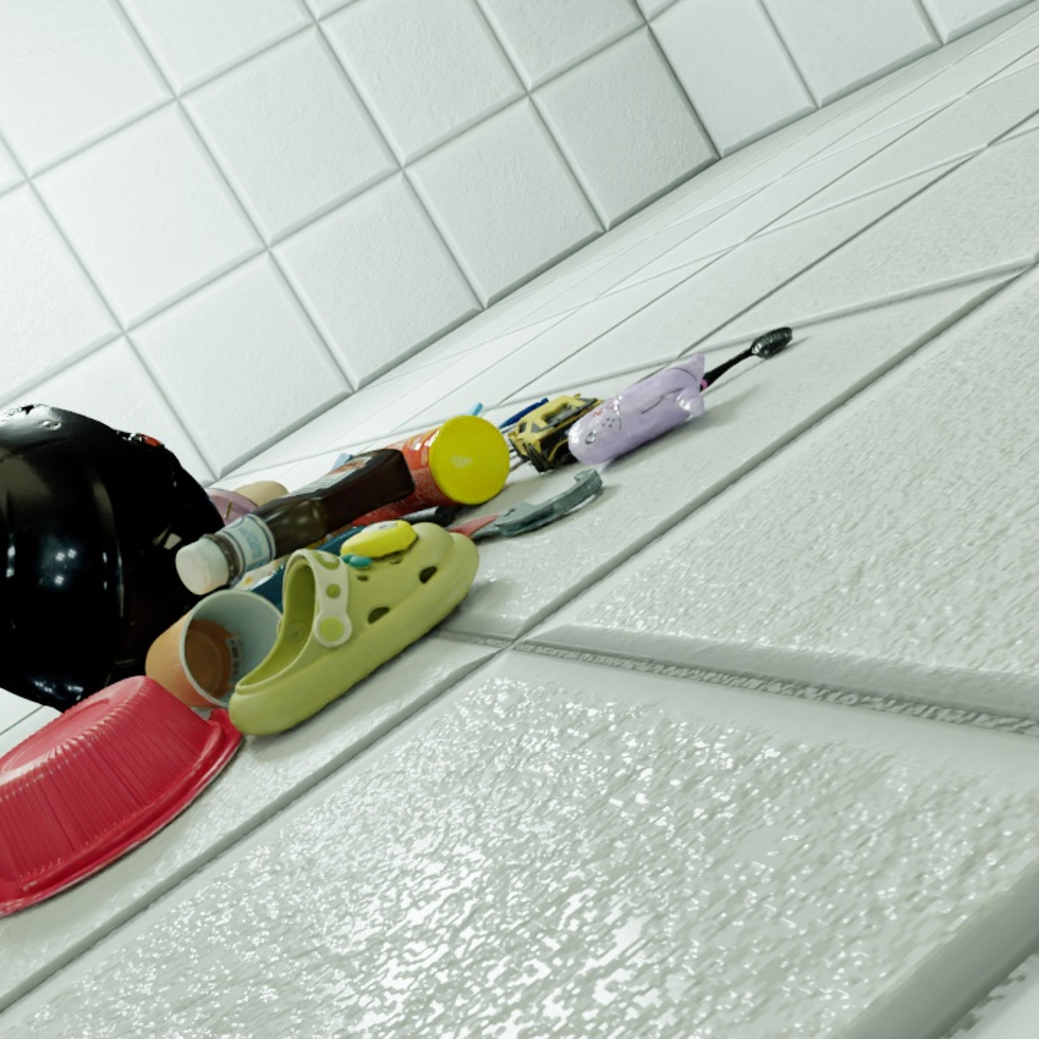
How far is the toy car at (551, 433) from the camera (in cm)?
106.4
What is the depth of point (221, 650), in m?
0.874
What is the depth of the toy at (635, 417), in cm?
92.3
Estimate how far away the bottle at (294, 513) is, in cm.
97.4
